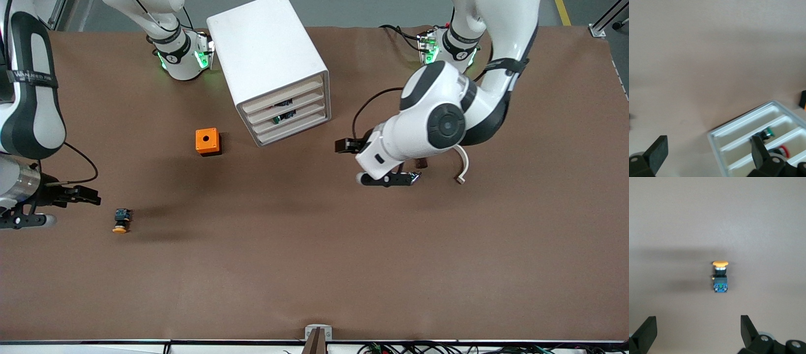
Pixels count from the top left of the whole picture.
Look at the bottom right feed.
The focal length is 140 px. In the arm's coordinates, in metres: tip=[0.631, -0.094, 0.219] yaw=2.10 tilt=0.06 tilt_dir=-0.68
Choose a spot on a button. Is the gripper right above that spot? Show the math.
Button: pixel (720, 276)
Spot straight below the gripper: (707, 276)
Offset right in the picture ≈ 0.033 m
Offset up in the picture ≈ 0.005 m
Picture right, in the arm's axes = (cos(yaw), sin(yaw)) = (cos(2.10), sin(2.10)) = (-0.505, 0.863)
Picture up, in the arm's axes = (-sin(yaw), cos(yaw)) = (-0.863, -0.505)
Move = offset right · picture right + offset up · picture up = 0.033 · (-0.505, 0.863) + 0.005 · (-0.863, -0.505) = (-0.021, 0.026) m
New position = tip + move = (0.631, -0.094) + (-0.021, 0.026) = (0.610, -0.068) m
Length of the move = √((-0.021)² + 0.026²) = 0.033 m
Lined up (within 0.02 m)? 0.033 ≥ 0.02, so no
